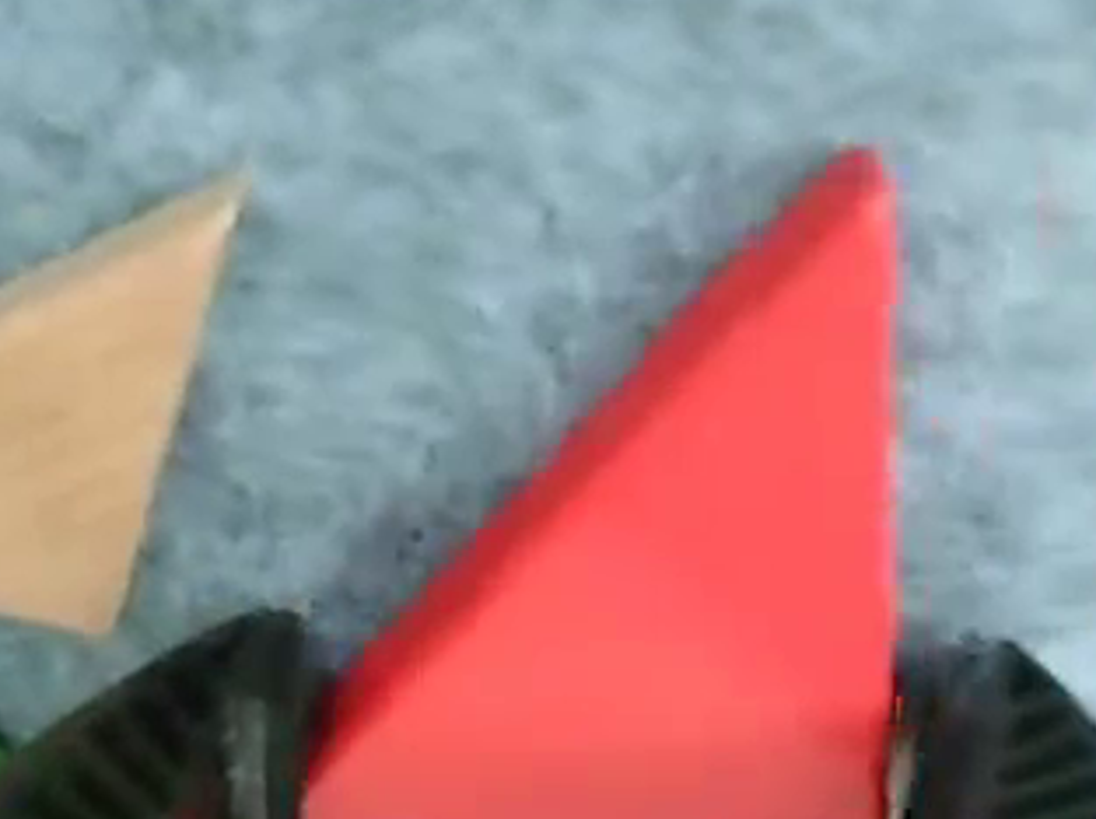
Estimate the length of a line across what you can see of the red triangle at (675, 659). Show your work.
Physical size ≈ 3.6 cm
Opposite edges: (362, 659), (891, 659)
Size in the image = 891 - 362 = 529 px
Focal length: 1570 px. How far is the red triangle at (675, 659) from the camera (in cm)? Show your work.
Distance = focal length · physical size / size in the image = 1570 · 3.6 / 529 = 10.7 cm
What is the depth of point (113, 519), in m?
0.104
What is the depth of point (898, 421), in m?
0.107
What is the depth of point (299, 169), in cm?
10.0
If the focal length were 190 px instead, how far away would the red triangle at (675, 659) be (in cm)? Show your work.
Distance = focal length · physical size / size in the image = 190 · 3.6 / 529 = 1.3 cm
